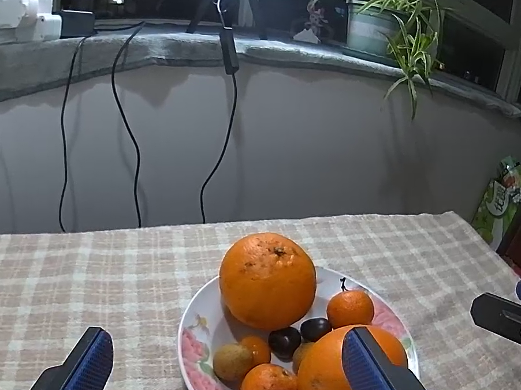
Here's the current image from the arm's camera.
Input: Tell me how wide the big orange at [268, 284] is. (in mm) A rough figure will do.
Output: 69 millimeters.
